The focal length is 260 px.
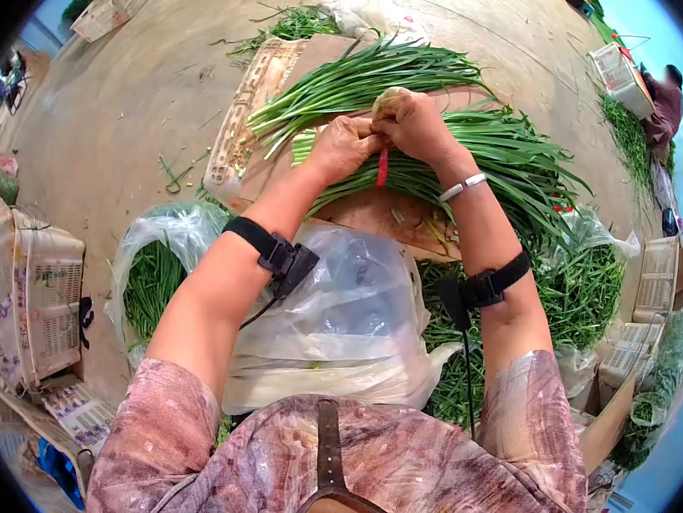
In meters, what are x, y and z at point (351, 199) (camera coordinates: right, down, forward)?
(0.016, -0.089, 0.401)

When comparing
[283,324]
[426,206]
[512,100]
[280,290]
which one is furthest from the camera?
[512,100]

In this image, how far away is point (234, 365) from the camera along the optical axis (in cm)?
36.4

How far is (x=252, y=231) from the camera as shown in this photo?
0.849ft

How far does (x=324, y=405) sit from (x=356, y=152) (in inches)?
11.28

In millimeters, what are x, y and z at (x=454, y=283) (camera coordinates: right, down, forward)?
(132, 32, 286)

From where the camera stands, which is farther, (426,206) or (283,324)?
(426,206)

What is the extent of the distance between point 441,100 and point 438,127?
24.4 centimetres

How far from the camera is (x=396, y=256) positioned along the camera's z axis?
379mm

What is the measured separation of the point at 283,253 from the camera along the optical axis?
26.3cm

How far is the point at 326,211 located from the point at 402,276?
151 mm

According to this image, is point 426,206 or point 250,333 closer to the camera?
point 250,333

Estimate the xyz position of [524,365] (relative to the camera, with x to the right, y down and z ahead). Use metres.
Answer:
(0.160, 0.095, 0.173)

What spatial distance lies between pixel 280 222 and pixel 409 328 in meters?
0.245

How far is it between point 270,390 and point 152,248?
64.1 centimetres

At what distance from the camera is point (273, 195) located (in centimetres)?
26.2

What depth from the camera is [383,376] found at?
0.336 metres

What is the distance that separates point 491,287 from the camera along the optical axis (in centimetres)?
23.8

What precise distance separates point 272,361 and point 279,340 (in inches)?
1.78

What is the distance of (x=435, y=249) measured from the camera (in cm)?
40.5

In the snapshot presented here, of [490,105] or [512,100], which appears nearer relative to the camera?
[490,105]

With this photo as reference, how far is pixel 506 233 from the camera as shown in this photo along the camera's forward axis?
23.6 cm

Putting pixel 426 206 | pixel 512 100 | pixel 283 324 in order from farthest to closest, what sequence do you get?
pixel 512 100 > pixel 426 206 > pixel 283 324
